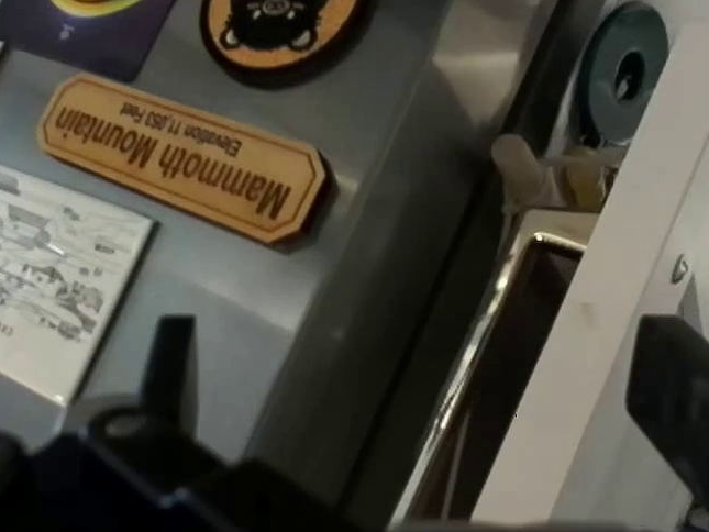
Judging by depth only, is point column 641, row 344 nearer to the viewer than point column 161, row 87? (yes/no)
yes
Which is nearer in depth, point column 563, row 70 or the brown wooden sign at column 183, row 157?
It's the brown wooden sign at column 183, row 157.
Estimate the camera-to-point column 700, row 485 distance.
Roughly 143 millimetres from the viewpoint.
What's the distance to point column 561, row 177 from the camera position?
Close to 296 millimetres.
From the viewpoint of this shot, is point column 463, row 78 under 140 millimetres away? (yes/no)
no
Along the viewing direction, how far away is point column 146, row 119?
257 millimetres, roughly.
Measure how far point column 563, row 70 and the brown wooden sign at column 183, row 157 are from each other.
I get 151 millimetres.
